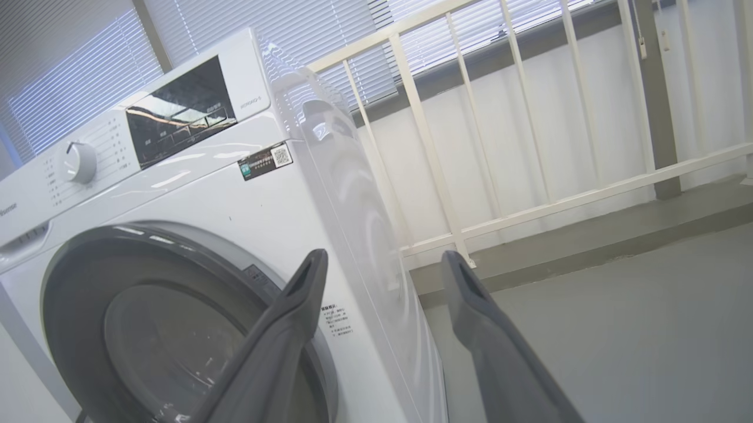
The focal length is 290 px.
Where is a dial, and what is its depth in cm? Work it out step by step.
Location: (77, 161)
Endpoints: (76, 141), (76, 182)
Size in the image = 182 - 141 = 41 px
Actual size ~ 5.6 cm
Depth = focal length * actual size / size in the image = 290 * 5.6 / 41 = 39.6 cm
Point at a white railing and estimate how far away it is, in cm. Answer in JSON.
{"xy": [588, 197], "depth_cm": 103.8}
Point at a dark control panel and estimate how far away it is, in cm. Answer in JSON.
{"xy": [177, 126], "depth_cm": 34.8}
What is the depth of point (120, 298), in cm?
41.7
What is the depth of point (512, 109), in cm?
103.9
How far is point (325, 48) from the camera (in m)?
1.09
